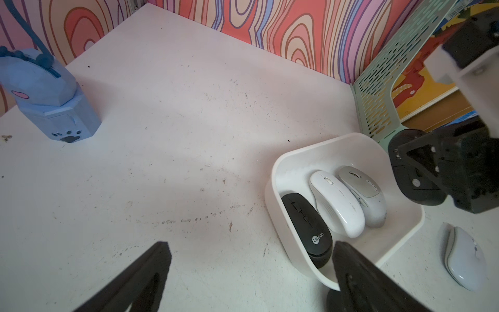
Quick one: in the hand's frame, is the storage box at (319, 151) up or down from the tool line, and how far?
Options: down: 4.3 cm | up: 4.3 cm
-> down: 4.3 cm
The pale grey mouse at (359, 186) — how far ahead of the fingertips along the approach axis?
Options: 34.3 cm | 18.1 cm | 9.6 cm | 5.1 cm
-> 18.1 cm
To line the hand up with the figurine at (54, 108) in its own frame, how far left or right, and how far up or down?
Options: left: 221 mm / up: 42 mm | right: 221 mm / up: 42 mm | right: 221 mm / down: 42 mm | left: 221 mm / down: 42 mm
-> left: 221 mm / up: 42 mm
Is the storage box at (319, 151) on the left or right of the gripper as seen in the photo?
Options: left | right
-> right
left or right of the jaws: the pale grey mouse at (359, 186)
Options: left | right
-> right
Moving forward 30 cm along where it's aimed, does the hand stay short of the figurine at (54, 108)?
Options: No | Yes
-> No
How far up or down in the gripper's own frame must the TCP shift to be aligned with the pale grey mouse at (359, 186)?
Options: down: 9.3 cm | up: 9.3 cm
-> down: 9.3 cm
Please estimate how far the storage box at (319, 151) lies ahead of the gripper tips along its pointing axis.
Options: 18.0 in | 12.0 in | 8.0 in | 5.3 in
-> 8.0 in
